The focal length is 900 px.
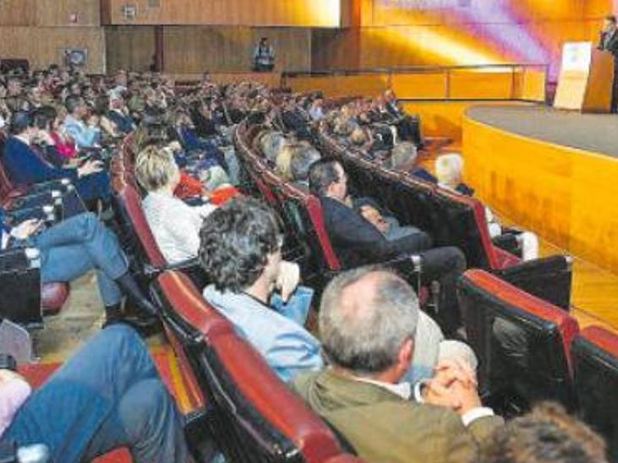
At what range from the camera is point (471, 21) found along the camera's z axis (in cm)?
1621

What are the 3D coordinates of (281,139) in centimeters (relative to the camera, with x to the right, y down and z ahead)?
(-18, -61, 598)

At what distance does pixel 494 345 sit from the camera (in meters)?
2.03

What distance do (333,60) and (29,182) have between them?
13255 millimetres

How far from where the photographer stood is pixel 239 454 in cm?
146

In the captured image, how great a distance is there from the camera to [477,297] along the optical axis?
208 centimetres

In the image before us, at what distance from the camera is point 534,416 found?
1.02m

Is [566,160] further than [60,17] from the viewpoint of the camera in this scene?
No

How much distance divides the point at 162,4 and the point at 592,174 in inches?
497

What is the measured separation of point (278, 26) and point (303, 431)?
1674cm

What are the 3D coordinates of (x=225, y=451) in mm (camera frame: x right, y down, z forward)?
(-154, 405, 1652)

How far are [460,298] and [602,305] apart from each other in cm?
222

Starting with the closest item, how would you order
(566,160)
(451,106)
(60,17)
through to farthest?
(566,160), (451,106), (60,17)

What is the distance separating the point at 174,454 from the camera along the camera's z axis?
207 centimetres

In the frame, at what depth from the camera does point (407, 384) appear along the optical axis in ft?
5.76

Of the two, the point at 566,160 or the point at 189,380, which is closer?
the point at 189,380

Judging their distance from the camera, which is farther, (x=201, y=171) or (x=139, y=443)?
(x=201, y=171)

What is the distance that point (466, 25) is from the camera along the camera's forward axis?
1627 cm

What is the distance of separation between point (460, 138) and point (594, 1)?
3645 millimetres

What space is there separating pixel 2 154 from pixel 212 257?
11.9 ft

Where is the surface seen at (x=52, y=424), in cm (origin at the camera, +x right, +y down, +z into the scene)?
(-54, 41, 188)

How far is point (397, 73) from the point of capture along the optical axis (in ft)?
49.0

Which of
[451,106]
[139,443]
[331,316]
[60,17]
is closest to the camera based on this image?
[331,316]
